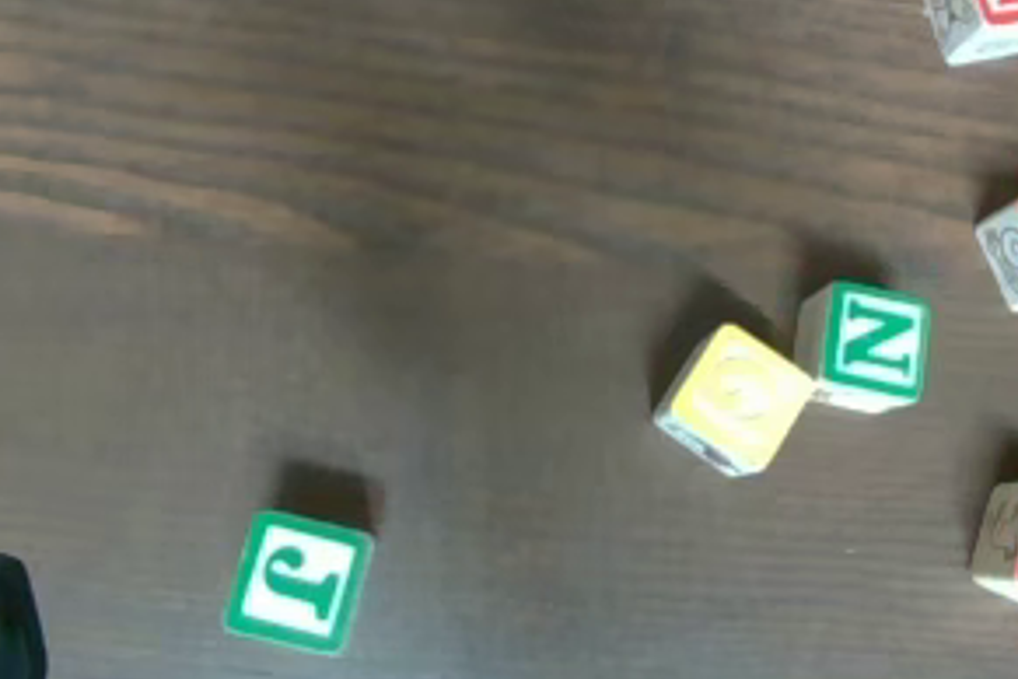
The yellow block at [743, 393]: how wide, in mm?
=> 32
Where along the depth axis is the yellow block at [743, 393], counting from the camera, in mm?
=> 307
